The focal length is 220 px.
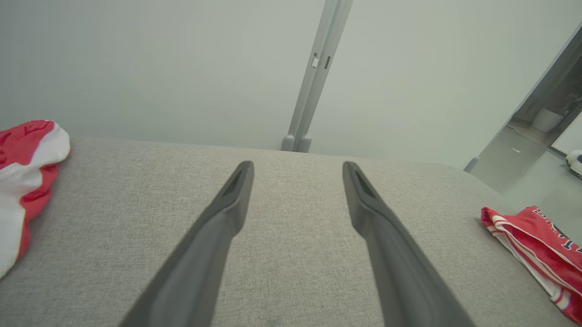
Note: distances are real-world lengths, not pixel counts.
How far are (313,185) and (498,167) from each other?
8.229 ft

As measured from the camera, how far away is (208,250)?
6.4 centimetres

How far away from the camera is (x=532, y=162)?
2373mm

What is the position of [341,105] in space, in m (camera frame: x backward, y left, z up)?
(-0.733, -0.170, 0.164)

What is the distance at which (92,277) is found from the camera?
0.17 meters

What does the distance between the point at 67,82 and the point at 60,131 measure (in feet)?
1.03

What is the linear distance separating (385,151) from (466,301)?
0.73 m

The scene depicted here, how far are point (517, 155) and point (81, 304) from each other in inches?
140.71

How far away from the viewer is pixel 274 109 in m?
0.67

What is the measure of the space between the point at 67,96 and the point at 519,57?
1.45m

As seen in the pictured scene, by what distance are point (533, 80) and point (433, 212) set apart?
104.7 centimetres

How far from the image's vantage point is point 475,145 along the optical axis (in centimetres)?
104.7

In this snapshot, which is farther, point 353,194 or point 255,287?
point 255,287

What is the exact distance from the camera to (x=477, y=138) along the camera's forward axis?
1.02 metres

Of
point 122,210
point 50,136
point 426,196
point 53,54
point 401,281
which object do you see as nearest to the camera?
point 401,281

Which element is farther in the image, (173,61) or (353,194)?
(173,61)

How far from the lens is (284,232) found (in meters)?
0.25

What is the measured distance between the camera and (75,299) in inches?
5.93

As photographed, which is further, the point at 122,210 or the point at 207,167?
the point at 207,167

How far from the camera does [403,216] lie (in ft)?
1.06

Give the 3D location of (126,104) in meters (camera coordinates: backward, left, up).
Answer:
(-0.555, 0.414, 0.129)

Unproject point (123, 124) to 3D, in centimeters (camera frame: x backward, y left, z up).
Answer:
(-58.0, 44.1, 8.2)

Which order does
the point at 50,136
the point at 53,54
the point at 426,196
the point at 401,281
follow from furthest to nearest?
the point at 53,54, the point at 426,196, the point at 50,136, the point at 401,281
